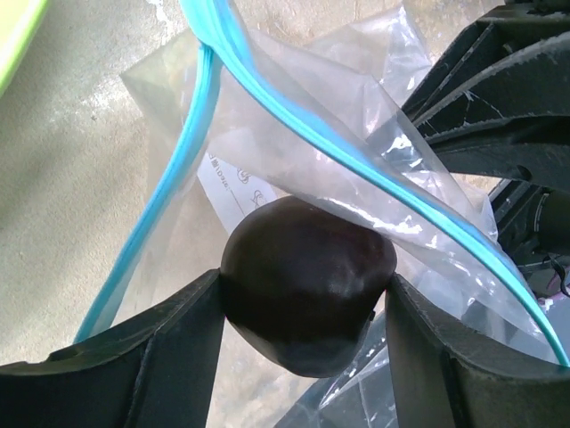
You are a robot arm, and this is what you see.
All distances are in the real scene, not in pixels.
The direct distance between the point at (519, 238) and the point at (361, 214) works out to 27.3 centimeters.
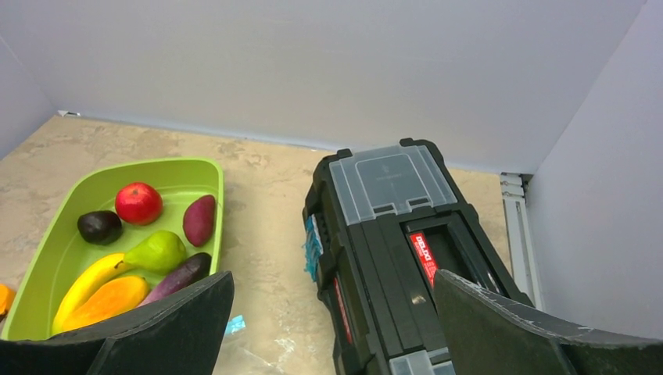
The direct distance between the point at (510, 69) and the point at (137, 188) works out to 68.5 centimeters.
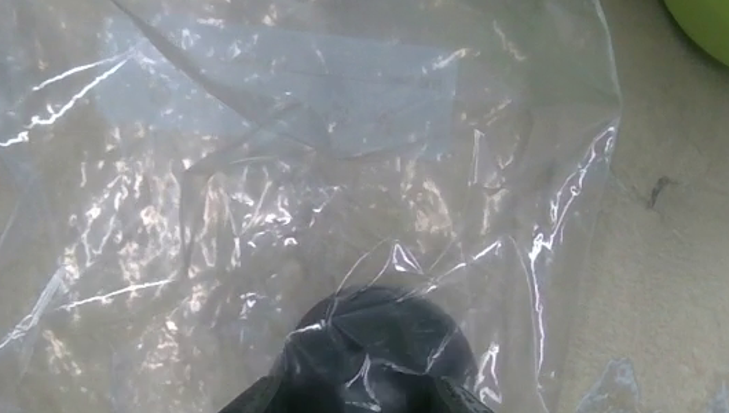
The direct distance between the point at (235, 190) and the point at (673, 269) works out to 15.6 centimeters.
